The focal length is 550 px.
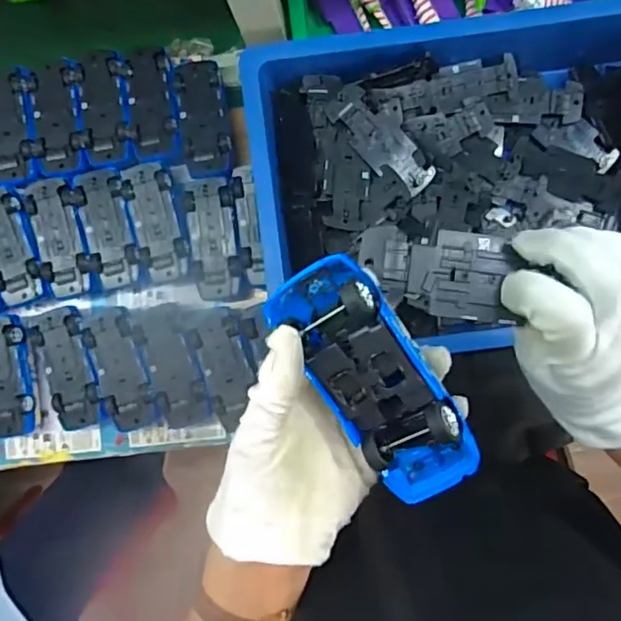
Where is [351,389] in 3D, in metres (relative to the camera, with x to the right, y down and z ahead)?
(0.021, 0.039, 0.277)

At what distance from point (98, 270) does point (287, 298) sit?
398 millimetres

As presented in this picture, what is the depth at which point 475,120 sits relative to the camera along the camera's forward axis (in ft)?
1.859

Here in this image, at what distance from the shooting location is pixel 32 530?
0.879 m

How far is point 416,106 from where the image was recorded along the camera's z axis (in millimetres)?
571

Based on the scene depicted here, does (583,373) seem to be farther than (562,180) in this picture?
No

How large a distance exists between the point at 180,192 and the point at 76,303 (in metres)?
0.174

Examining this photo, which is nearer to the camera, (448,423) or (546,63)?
(448,423)

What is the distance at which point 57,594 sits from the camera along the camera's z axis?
86.9 centimetres

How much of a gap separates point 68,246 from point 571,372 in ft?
1.738

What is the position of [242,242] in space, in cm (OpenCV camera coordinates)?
(-7.1, -7.3, 58.9)

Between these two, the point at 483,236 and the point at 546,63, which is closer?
the point at 483,236

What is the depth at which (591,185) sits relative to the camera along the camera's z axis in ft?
1.886

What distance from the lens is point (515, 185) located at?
0.591m

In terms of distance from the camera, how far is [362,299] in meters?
0.256

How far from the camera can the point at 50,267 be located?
61.8 centimetres

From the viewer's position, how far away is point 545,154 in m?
0.579

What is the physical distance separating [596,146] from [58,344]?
61.5 cm

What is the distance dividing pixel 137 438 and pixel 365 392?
1.459 ft

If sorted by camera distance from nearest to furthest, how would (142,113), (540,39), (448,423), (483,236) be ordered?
(448,423) → (483,236) → (540,39) → (142,113)

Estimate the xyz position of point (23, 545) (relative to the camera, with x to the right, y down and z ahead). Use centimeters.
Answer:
(-42.4, 34.8, 87.5)

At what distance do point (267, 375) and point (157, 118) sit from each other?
44.9 cm

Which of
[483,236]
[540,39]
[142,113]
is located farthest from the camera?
[142,113]
